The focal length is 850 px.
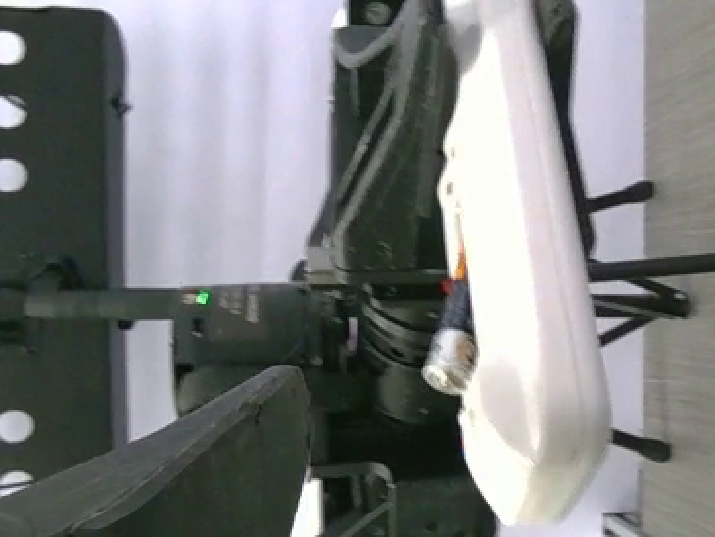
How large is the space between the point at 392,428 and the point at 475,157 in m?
0.190

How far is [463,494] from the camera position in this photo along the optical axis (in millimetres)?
332

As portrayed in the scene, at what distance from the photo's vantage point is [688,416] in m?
0.635

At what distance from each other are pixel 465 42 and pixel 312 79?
2.014ft

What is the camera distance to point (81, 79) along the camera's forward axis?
642mm

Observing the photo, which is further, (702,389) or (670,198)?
(670,198)

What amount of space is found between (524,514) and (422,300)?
0.103 m

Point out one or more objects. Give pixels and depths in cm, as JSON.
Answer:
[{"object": "remote control", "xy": [518, 242], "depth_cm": 15.3}, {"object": "battery", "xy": [451, 349], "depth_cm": 16.6}]

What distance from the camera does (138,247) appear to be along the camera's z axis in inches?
30.24

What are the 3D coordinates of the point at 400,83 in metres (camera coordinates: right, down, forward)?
(0.011, -0.043, 0.201)

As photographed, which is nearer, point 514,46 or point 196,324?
point 514,46

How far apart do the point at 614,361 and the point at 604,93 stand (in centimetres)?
25.7

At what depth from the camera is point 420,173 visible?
20.8cm

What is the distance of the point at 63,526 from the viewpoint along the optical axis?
8.8 cm

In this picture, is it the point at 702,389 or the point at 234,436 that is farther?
the point at 702,389

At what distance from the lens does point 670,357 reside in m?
0.671

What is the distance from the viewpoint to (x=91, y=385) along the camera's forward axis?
2.096 ft

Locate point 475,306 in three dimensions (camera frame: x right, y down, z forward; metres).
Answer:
(0.022, 0.007, 0.159)
